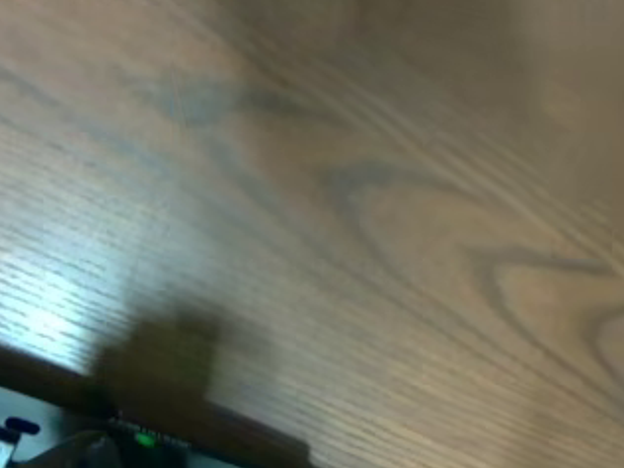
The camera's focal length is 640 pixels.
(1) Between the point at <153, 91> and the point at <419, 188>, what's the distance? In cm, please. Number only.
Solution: 16.2
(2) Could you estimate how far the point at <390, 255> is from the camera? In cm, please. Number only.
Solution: 39.9
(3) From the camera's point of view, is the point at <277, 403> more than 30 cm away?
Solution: yes
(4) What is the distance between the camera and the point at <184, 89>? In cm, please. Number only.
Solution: 37.1
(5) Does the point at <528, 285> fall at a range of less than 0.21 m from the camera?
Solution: no
